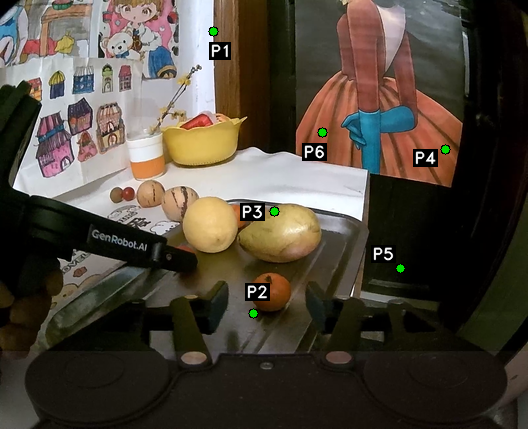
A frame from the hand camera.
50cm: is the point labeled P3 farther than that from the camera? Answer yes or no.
no
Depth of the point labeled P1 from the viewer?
Around 53.1cm.
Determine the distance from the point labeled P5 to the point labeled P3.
Best guess: 93.0cm.
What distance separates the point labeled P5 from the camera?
That's 93.1cm.
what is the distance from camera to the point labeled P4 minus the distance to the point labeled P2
About 47.4cm further away.
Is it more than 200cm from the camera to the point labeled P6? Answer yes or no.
no
